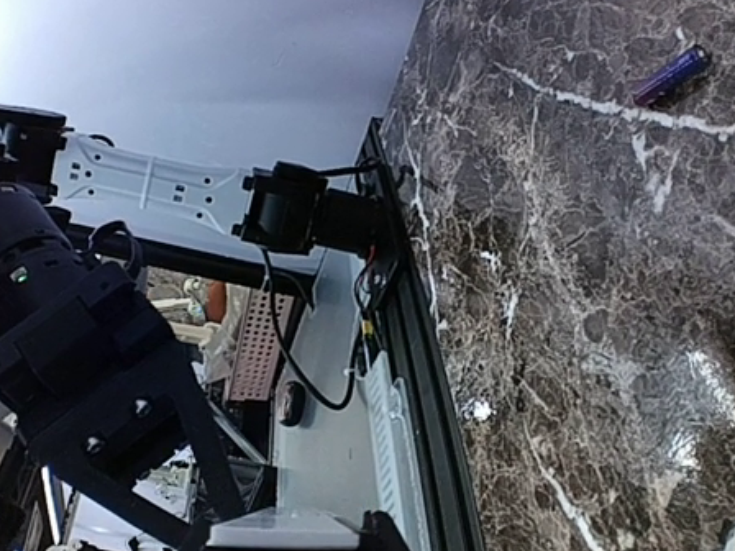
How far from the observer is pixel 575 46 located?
0.968ft

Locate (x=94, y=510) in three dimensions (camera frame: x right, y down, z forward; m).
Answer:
(-1.712, 1.550, 3.108)

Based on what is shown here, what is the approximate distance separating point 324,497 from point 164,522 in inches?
17.66

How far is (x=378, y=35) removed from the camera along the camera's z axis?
2.149 ft

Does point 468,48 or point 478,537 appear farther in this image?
point 468,48

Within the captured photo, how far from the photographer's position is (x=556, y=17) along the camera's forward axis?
0.317 metres

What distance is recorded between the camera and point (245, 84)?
0.684m

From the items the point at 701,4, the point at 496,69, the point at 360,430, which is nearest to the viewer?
the point at 701,4

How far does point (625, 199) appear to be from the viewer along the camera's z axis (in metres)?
0.240

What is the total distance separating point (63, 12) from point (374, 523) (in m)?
0.740

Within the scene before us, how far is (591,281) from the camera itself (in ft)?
0.839

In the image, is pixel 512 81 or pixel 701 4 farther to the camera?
pixel 512 81

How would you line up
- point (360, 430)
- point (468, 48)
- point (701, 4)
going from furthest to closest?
point (360, 430), point (468, 48), point (701, 4)

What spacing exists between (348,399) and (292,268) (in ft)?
1.224

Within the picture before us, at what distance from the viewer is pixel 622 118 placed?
24.8cm

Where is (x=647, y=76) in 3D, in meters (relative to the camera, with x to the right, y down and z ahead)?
(0.134, -0.090, 0.232)

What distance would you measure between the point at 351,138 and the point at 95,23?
14.77 inches

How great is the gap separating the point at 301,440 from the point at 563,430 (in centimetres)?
54.1

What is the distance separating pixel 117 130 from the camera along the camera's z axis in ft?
2.302

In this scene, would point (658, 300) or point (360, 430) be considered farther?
point (360, 430)

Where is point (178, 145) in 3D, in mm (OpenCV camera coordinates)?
(-258, -180, 727)

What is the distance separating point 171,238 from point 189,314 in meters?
0.508

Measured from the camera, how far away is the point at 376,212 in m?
0.580
